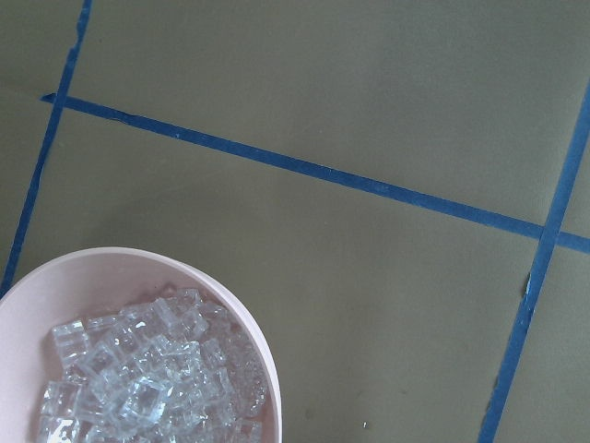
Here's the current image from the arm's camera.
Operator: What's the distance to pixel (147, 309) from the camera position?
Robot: approximately 12.1 inches
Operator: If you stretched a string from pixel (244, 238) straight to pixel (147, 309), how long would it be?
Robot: approximately 3.5 inches
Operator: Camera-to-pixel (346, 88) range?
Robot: approximately 12.8 inches
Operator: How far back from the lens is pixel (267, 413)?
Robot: approximately 11.6 inches
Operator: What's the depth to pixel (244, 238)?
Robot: approximately 13.2 inches
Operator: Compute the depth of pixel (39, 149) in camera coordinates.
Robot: approximately 14.5 inches
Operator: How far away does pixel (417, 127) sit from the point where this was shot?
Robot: approximately 12.4 inches
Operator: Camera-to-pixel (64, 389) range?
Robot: approximately 12.1 inches
